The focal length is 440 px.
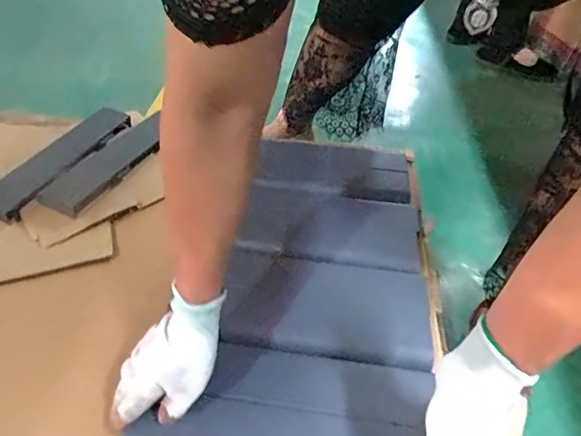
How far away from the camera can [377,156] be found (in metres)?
0.827

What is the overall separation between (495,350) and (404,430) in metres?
0.170

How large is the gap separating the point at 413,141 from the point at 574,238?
0.860m

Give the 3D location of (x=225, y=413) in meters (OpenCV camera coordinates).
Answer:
(-0.068, 0.205, 0.449)

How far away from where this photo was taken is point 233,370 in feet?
1.572

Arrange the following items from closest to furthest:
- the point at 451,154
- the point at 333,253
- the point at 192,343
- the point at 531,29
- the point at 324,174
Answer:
the point at 192,343 → the point at 333,253 → the point at 324,174 → the point at 451,154 → the point at 531,29

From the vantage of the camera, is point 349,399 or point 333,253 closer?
point 349,399

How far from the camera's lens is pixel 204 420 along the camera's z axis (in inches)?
17.41

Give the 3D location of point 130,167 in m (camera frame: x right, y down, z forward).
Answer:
(-0.287, -0.090, 0.775)

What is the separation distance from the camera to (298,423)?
44.9cm

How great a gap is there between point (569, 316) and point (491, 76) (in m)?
1.358

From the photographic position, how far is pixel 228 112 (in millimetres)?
339

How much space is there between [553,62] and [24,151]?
4.878ft

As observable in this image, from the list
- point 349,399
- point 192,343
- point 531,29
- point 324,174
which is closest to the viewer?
point 192,343

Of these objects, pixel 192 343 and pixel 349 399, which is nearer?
pixel 192 343

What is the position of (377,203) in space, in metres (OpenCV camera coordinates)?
(0.140, -0.022, 0.715)

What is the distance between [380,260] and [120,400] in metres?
0.380

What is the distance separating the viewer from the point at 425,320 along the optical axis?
0.558 meters

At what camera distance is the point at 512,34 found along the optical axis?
1436 millimetres

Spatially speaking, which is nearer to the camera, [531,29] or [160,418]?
[160,418]

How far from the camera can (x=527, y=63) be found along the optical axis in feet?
4.668

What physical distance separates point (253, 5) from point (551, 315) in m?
0.272

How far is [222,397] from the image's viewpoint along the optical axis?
0.456 metres
